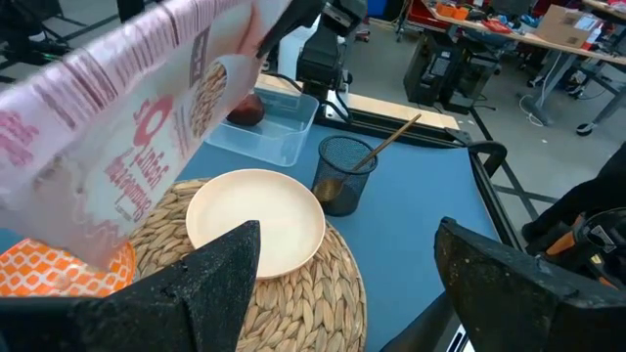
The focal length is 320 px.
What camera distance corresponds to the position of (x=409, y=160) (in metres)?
0.65

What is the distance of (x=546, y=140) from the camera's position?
2.71 metres

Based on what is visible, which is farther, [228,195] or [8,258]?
[228,195]

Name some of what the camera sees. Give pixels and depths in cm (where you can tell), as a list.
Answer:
- dark mesh cup (344, 175)
- cream dish (279, 215): 45.6 cm
- wooden spoon (380, 147): 45.7 cm

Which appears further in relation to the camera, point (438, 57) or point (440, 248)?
point (438, 57)

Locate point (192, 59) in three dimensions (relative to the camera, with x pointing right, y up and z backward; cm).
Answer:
(-8.4, 8.2, -21.6)

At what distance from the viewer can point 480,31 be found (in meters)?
2.76

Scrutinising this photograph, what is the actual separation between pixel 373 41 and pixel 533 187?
8.390ft

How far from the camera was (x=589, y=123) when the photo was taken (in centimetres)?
293.0

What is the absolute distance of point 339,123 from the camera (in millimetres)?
679

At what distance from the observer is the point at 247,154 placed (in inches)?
22.07

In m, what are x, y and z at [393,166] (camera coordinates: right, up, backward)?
(0.157, 0.023, -0.623)

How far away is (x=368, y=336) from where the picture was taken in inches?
14.45

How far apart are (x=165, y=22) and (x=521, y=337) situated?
21.0cm

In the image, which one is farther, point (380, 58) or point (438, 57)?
point (380, 58)

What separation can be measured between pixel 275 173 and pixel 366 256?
0.604ft

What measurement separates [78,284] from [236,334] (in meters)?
0.31

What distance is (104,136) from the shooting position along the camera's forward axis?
0.18 m
